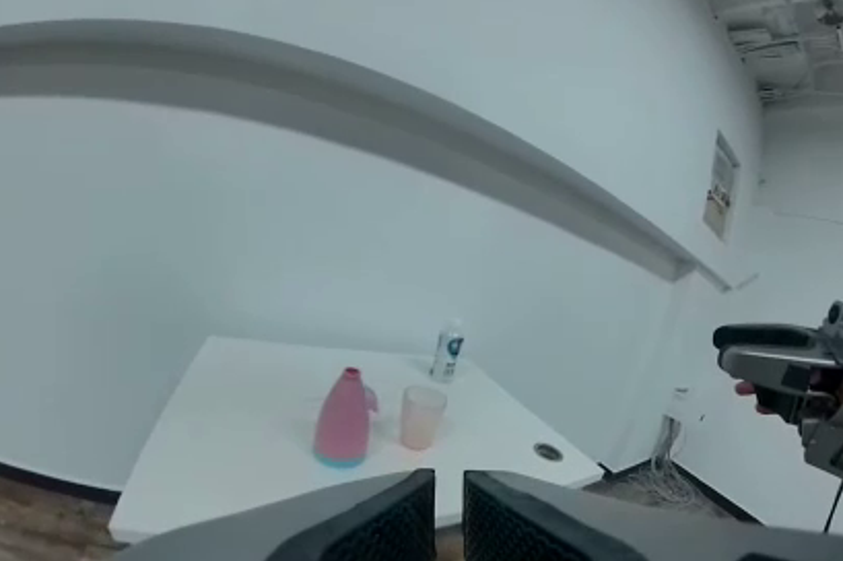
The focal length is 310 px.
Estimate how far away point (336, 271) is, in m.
0.842
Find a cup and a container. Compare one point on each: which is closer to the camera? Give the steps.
Cup: at (421, 415), depth ~ 50.9 cm
Container: at (343, 419), depth ~ 42.8 cm
Compare the depths: 42.8 < 50.9
Answer: container
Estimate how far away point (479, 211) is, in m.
0.964
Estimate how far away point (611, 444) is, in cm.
175.5
